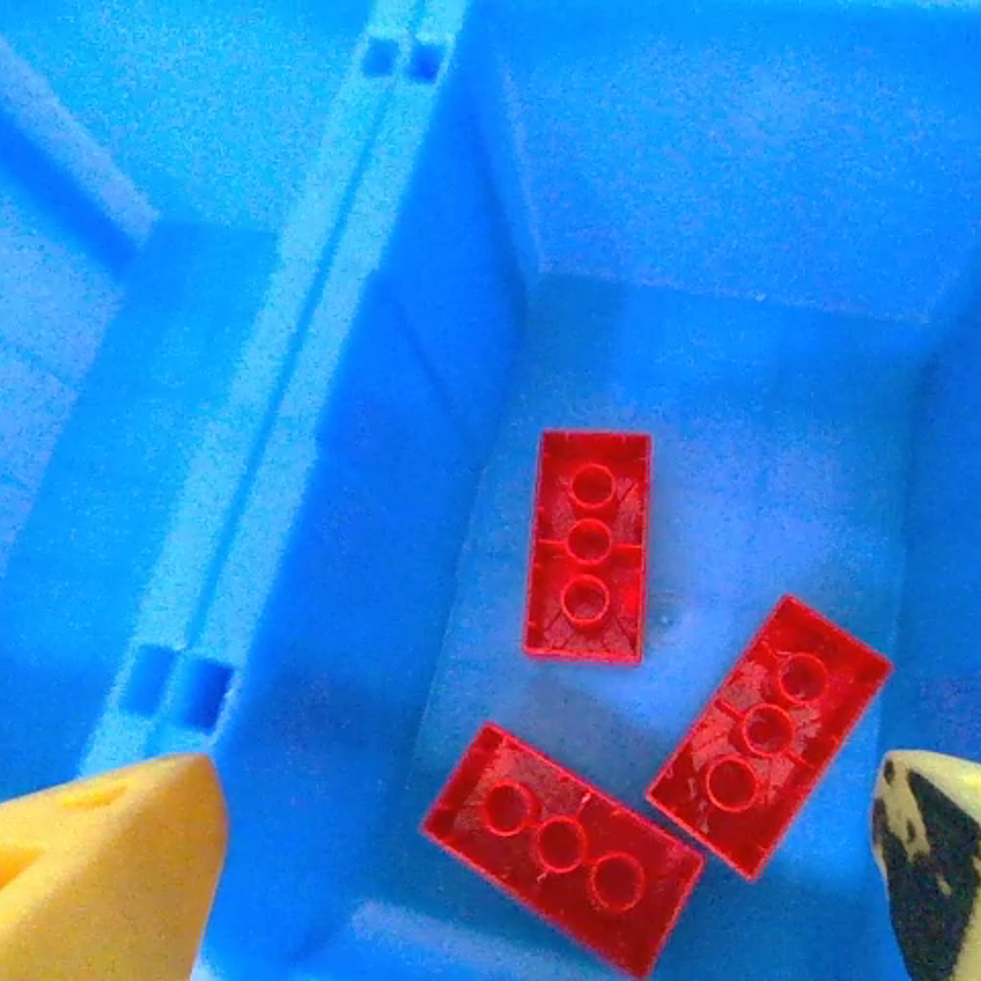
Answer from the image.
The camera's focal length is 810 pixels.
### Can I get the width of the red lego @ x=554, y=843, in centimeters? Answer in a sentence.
The real-world width of the red lego @ x=554, y=843 is close to 3.2 centimeters.

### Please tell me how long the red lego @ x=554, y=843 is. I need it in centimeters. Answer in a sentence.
The longest side of the red lego @ x=554, y=843 is approximately 6.4 centimeters.

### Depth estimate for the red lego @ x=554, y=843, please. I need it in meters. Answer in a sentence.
The red lego @ x=554, y=843 is at a depth of 0.200 meters.

